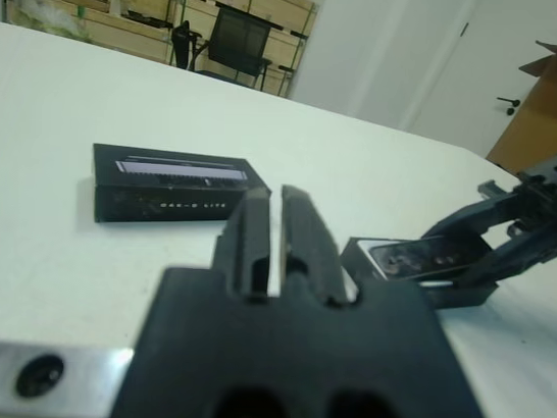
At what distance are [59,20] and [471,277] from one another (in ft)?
8.412

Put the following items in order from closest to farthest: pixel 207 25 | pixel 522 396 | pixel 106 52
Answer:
pixel 522 396
pixel 106 52
pixel 207 25

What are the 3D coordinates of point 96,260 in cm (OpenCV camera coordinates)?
(-8.7, 2.5, 14.1)

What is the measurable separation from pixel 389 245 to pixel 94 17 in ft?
8.299

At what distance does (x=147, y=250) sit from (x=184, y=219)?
3.6 centimetres

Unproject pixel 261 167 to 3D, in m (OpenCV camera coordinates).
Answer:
(-0.017, -0.042, 0.304)

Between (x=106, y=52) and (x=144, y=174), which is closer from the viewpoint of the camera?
(x=144, y=174)

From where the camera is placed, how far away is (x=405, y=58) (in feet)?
8.178

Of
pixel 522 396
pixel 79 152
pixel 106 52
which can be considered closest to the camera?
pixel 522 396

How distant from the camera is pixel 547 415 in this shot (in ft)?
0.494

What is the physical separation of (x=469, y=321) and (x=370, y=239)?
8.4 cm

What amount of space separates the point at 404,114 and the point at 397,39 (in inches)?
24.19

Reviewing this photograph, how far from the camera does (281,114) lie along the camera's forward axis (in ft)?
1.731

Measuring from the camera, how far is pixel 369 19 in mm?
2312

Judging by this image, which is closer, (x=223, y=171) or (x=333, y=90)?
(x=223, y=171)

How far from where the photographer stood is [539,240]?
18.9cm

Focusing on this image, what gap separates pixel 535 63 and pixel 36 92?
2.420 metres

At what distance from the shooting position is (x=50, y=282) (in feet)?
0.404

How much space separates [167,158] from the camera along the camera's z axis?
0.663 ft

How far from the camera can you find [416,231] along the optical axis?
0.294 metres

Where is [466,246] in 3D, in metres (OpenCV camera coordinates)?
(0.134, 0.027, 0.217)

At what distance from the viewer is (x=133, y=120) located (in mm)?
294

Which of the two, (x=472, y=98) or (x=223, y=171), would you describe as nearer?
(x=223, y=171)
